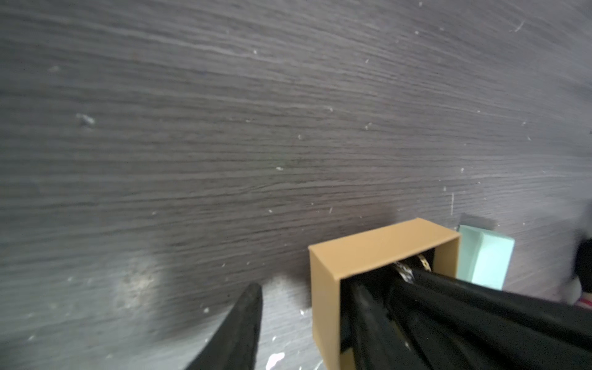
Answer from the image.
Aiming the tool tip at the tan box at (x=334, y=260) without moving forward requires 13 mm right and 20 mm up.
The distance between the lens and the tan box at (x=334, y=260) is 87 mm.
